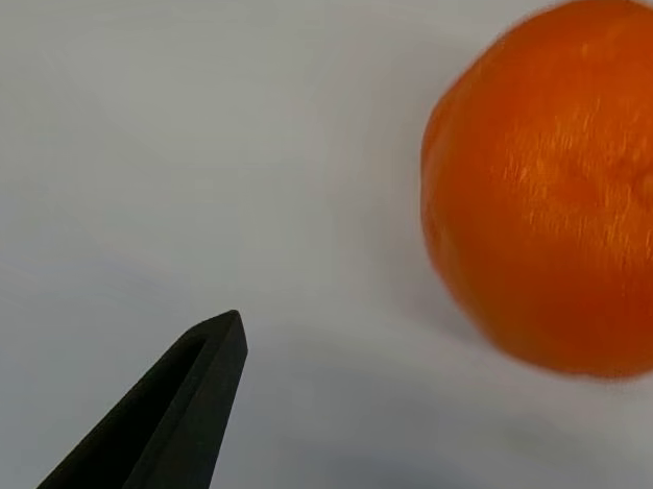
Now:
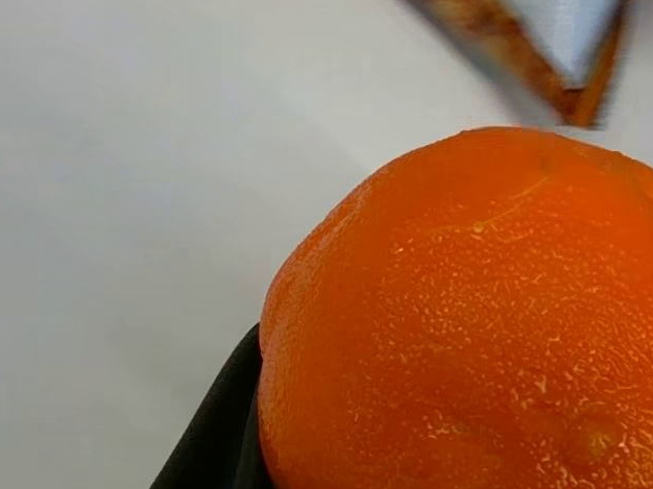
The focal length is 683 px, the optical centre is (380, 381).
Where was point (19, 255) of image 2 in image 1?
out of view
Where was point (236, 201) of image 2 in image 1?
out of view
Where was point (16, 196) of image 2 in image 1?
out of view
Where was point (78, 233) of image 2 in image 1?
out of view
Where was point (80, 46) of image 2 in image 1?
out of view
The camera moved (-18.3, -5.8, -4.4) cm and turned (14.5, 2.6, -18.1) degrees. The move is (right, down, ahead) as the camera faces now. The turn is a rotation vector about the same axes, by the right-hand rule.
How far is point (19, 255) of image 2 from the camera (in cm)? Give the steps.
Same point in image 1: out of view, so can't triangulate
Depth by eye ≈ 23.1 cm
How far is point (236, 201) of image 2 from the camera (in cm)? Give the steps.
Same point in image 1: out of view, so can't triangulate
Depth by eye ≈ 25.8 cm
